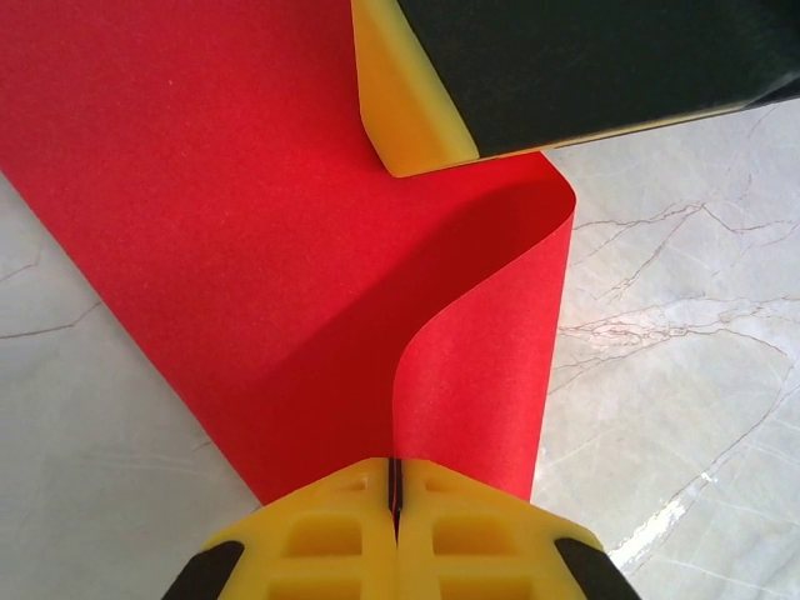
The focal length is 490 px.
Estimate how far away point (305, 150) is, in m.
0.100
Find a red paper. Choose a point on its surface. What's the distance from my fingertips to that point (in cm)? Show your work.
Where the fingertips would meet: pixel (397, 487), depth: about 9.3 cm
Red paper: pixel (184, 140), depth: about 9.1 cm
Forward = object depth - fingertip depth = 9.1 - 9.3 = -0.2 cm
Right of the fingertips: about -4.0 cm
Down from the fingertips: about -6.5 cm
Distance = sqrt(forward^2 + right^2 + down^2) = sqrt((-0.2)^2 + (-4.0)^2 + (-6.5)^2) = 7.6 cm
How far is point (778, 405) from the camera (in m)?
0.155
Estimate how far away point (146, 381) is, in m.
0.090
